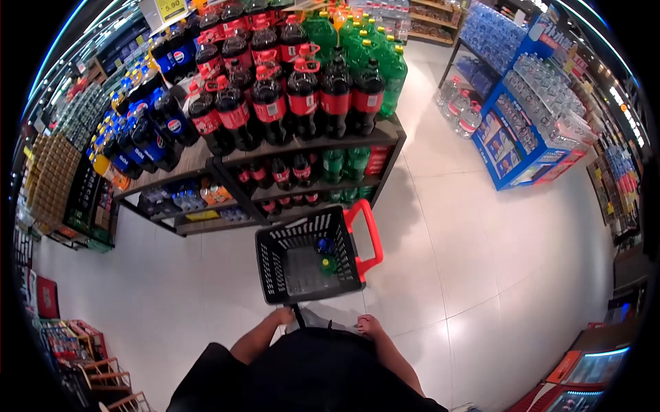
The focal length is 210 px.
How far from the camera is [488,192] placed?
1.752 m

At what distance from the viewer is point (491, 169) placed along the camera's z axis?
169.0 centimetres

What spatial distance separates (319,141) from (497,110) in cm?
190.9

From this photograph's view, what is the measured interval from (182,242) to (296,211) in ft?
3.303

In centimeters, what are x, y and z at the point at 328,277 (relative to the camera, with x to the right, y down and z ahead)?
(-4.4, 44.9, 132.9)

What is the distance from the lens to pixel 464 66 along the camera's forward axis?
5.340ft

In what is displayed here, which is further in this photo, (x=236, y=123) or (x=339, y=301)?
(x=339, y=301)

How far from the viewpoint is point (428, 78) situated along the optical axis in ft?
7.371

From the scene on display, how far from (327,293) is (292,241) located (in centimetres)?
38.8

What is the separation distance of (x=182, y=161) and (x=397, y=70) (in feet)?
3.072

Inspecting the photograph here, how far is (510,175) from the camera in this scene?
1.513m

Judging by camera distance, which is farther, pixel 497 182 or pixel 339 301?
pixel 497 182

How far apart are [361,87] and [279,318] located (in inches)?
30.00

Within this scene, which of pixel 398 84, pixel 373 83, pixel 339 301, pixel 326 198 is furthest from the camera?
pixel 326 198

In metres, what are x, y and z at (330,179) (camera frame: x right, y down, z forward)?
(-0.023, -0.151, 1.079)

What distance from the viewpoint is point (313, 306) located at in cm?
125.0

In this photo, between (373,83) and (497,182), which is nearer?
(373,83)

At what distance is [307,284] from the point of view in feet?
4.495

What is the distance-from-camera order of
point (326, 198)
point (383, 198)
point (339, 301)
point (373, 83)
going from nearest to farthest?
point (373, 83)
point (339, 301)
point (326, 198)
point (383, 198)

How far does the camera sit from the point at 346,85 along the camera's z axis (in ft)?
1.826

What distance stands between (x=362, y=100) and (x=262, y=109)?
0.321 m

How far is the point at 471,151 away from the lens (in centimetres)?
185.5

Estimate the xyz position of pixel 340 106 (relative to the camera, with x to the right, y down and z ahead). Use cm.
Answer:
(1.7, -32.7, 62.1)
